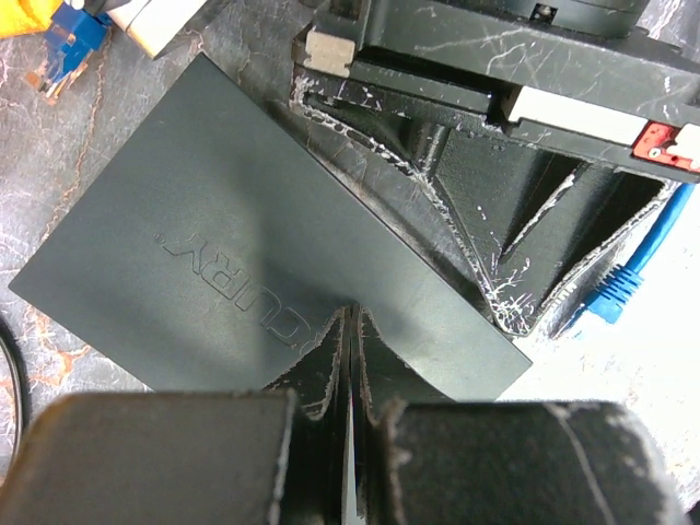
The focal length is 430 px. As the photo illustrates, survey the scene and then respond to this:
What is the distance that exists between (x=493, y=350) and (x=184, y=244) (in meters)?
0.12

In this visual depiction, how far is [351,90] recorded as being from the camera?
10.0 cm

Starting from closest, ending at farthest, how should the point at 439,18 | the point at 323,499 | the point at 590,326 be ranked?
the point at 323,499, the point at 439,18, the point at 590,326

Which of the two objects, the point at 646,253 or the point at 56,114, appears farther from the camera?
the point at 646,253

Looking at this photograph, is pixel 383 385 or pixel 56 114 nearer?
pixel 383 385

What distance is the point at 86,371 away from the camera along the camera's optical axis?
0.569ft

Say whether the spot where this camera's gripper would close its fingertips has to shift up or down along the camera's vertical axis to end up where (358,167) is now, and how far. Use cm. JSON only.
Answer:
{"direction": "up", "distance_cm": 5.6}

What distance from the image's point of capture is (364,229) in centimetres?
15.0

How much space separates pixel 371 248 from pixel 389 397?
0.08 metres

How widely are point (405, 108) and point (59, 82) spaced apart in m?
0.12

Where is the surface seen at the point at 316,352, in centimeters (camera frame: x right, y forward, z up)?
(-0.9, 10.3, -2.1)

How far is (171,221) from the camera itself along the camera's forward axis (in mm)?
143

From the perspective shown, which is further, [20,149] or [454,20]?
[20,149]

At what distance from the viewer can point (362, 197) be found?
16.7 cm

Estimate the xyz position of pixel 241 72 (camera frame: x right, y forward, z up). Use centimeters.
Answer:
(-4.1, 15.3, 6.9)

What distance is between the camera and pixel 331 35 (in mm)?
81

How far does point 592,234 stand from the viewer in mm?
131

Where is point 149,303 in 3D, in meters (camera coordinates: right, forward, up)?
(-0.073, 0.151, -0.014)

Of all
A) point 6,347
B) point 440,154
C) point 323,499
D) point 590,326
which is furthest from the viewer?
point 590,326

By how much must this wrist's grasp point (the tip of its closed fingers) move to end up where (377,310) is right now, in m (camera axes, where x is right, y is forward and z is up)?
(0.010, 0.006, 0.002)

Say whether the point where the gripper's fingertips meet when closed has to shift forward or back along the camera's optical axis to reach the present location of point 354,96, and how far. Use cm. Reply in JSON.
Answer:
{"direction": "back", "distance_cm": 4.8}

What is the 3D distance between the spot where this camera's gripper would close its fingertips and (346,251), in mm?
23

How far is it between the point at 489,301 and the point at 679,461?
0.503 feet

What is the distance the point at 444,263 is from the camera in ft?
0.58

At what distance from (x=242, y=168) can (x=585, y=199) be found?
4.22 inches

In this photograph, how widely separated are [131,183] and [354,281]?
81mm

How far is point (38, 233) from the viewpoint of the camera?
0.522 ft
